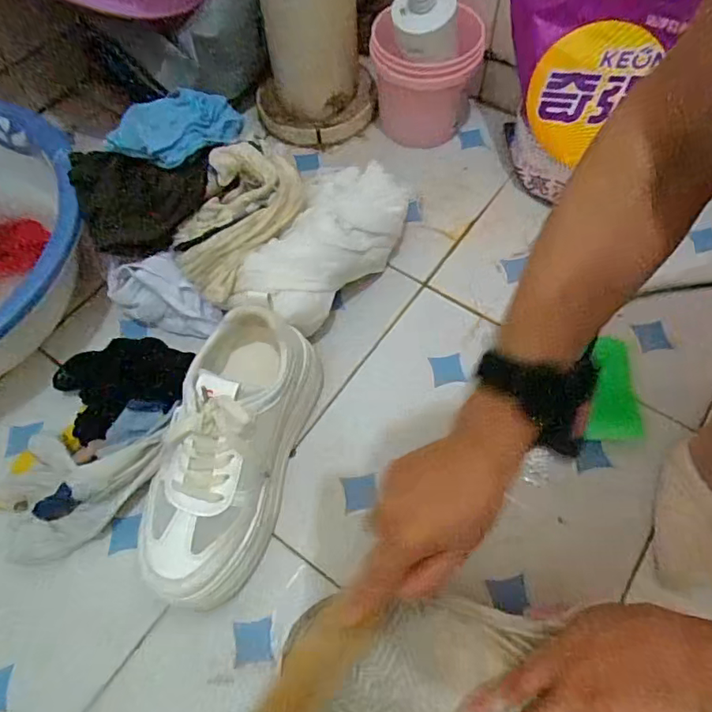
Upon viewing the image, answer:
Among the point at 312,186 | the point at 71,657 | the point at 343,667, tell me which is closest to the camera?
the point at 343,667

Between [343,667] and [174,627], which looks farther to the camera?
[174,627]

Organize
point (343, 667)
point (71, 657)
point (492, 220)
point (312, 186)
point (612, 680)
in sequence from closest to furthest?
point (612, 680), point (343, 667), point (71, 657), point (312, 186), point (492, 220)

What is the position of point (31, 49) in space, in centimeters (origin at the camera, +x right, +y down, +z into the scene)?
(-37.2, -35.2, 61.6)

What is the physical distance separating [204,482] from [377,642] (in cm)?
16.8

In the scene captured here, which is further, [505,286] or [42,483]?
[505,286]

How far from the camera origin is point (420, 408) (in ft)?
1.719

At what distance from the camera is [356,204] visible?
0.519 m

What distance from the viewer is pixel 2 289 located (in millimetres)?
549

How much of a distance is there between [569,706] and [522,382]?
0.643 ft

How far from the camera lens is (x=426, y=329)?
0.558 m

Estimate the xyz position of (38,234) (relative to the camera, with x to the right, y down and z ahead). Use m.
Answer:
(-0.351, -0.135, 0.593)

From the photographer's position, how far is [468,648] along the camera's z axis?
358mm

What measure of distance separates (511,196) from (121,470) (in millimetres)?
511

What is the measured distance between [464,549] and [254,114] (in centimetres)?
62.1

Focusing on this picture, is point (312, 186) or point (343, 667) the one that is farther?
point (312, 186)

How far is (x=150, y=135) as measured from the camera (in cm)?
48.6

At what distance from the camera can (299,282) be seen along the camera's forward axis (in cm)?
49.5

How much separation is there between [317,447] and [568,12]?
0.470 metres

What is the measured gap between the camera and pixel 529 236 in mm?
605

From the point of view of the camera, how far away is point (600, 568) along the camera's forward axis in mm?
453

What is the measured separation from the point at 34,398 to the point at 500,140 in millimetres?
615

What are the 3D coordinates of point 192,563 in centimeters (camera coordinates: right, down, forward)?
(-12.1, 15.3, 39.7)
